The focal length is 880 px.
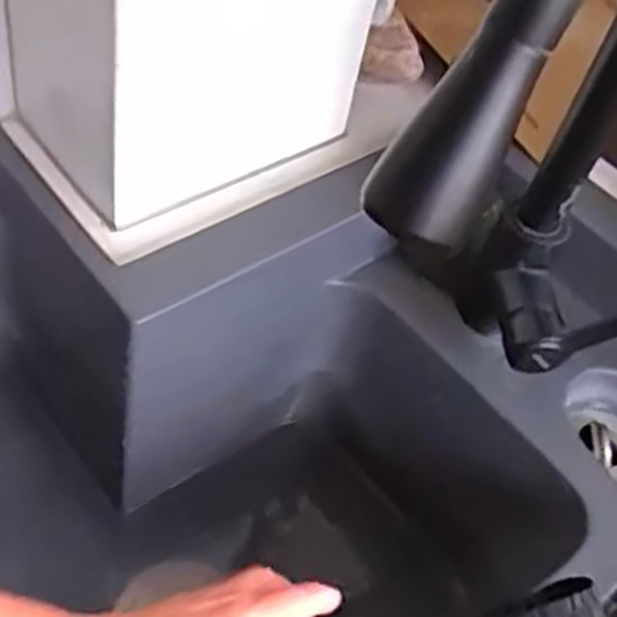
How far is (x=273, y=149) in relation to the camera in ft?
2.121

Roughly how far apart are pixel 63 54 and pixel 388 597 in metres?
0.464

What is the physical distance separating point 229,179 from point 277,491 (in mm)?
288

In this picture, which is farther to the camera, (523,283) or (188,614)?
(523,283)

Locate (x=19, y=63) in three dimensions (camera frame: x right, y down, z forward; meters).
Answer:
(-0.200, -0.170, 0.588)

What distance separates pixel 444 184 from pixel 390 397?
344mm

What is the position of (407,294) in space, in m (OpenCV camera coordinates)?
(0.072, -0.010, 0.659)

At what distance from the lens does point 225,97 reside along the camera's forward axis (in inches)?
23.36

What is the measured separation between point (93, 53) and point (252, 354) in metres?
0.241

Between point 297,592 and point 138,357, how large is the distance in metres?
0.194

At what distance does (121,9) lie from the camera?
1.583 feet

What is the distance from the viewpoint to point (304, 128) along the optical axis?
64.8cm

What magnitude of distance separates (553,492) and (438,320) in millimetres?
142

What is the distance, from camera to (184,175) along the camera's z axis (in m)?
0.607

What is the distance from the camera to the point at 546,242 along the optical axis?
56.7 cm

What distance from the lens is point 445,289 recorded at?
0.665 metres

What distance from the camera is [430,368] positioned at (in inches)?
25.12

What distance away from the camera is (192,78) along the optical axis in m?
0.565

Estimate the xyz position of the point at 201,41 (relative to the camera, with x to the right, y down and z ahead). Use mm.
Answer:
(-68, -168, 546)
